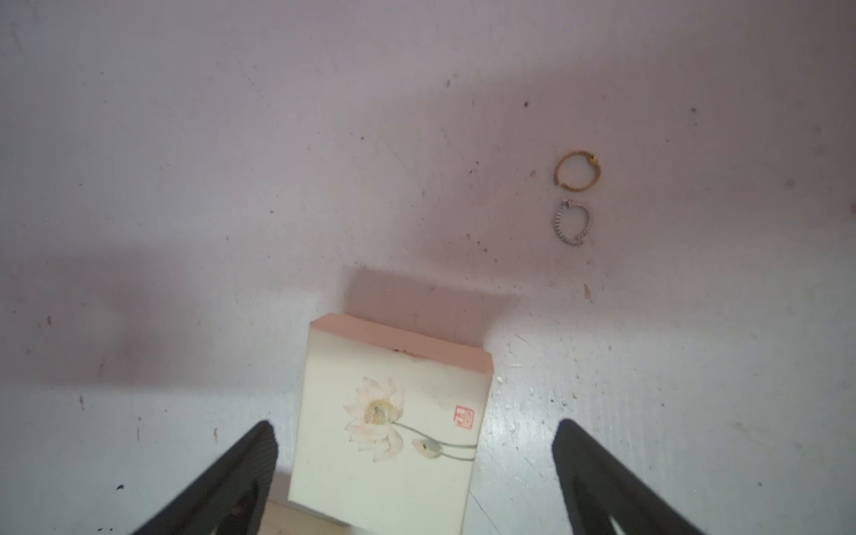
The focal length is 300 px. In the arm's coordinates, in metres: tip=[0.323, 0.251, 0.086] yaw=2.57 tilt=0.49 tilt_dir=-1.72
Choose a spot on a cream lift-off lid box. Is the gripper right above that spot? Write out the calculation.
Cream lift-off lid box: pixel (394, 416)
Where the gripper would land: (437, 385)
Offset right in the picture ~ -0.021 m
Offset up in the picture ~ -0.017 m
Picture right, in the arm's axes = (cos(yaw), sin(yaw)) = (cos(2.57), sin(2.57)) = (-0.841, 0.541)
Picture up, in the arm's axes = (-sin(yaw), cos(yaw)) = (-0.541, -0.841)
Move = offset right * picture right + offset up * picture up = -0.021 * (-0.841, 0.541) + (-0.017) * (-0.541, -0.841) = (0.027, 0.003) m
Target = tip + move = (0.323, 0.251) + (0.027, 0.003) = (0.350, 0.254) m
Length of the move = sqrt(0.027**2 + 0.003**2) = 0.027 m
Lined up (within 0.02 m)? 0.027 >= 0.02, so no
